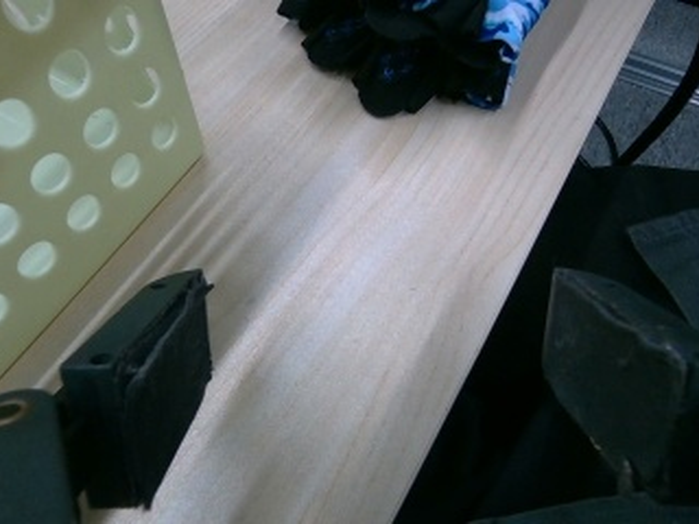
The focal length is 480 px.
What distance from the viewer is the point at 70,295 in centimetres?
12.5

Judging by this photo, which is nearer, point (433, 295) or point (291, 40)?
point (433, 295)

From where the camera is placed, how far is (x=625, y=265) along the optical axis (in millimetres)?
237

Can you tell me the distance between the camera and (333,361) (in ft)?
0.396

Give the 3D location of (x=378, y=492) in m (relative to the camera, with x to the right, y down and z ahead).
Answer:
(0.007, 0.052, 0.107)

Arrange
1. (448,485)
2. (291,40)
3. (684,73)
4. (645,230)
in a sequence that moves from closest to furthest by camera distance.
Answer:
1. (291,40)
2. (448,485)
3. (645,230)
4. (684,73)

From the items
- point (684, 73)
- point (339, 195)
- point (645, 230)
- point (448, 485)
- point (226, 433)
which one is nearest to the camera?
point (226, 433)

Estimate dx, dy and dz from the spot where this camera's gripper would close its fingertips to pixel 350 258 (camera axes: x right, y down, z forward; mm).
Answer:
(-7, -8, 21)

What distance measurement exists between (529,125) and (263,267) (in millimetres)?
100

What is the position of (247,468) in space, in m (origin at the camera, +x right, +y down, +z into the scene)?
(-0.023, 0.048, 0.108)

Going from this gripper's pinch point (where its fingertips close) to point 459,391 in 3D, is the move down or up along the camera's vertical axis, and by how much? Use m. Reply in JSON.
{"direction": "down", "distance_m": 0.025}

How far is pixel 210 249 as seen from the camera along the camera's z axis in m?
0.135

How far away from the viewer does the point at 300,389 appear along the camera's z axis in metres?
0.117

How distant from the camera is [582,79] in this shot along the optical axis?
16.9cm

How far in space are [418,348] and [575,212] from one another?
179 millimetres

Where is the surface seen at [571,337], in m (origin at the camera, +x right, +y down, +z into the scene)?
(0.037, 0.013, 0.081)

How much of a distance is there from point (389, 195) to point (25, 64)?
0.311ft

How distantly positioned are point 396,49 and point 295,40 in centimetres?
4.1

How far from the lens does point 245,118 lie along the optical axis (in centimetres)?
15.9

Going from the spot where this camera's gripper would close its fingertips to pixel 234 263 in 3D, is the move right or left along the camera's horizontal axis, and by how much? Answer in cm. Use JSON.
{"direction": "left", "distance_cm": 4.0}

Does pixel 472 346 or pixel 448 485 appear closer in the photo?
pixel 472 346

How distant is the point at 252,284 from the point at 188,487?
0.052 metres

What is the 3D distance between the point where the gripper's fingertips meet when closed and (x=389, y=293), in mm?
16

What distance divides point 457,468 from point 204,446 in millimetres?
150

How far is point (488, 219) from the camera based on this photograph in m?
0.141

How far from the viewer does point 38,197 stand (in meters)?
0.099

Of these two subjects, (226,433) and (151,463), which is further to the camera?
(226,433)
